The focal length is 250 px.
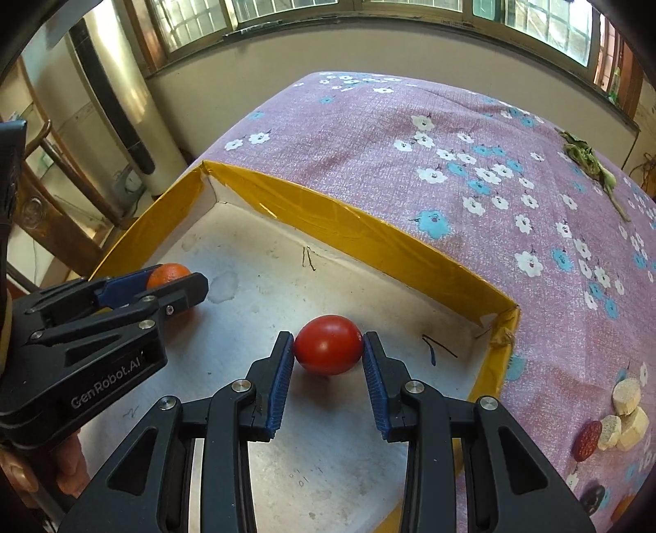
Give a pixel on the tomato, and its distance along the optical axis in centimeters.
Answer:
(328, 344), 10.1 centimeters

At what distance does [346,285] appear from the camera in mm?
146

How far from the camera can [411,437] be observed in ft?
0.202

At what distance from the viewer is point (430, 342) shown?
12.6 centimetres

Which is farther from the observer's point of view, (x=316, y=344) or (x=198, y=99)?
(x=198, y=99)

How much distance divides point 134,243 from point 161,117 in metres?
1.785

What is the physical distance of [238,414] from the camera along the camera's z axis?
0.209 ft

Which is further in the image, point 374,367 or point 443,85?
point 443,85

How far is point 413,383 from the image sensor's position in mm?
75

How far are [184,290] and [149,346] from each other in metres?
0.059

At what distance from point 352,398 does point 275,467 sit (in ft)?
0.185

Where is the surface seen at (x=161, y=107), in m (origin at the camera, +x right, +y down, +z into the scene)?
(-1.164, -1.172, 1.202)

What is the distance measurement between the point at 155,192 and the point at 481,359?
1.966m

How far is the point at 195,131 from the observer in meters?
1.375

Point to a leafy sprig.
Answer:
(586,158)

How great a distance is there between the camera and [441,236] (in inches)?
6.23

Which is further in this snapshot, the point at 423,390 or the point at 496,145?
the point at 496,145

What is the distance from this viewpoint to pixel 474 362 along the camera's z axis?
0.116 meters

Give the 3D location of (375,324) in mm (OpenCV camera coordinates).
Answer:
(27, 28, 134)
